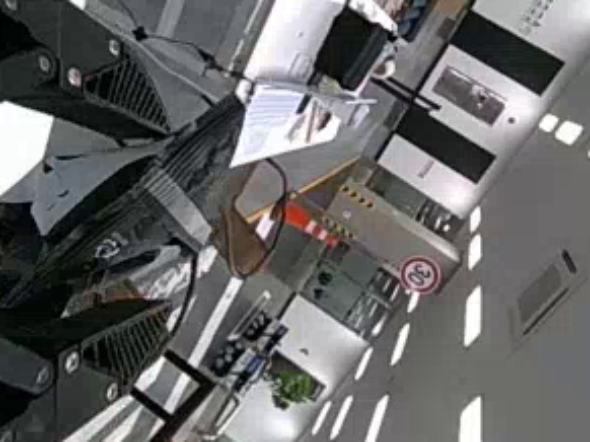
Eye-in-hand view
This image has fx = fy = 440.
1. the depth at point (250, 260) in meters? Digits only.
2.30
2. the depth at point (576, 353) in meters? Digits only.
2.86
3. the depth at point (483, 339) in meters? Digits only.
4.57
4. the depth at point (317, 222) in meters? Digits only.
5.04
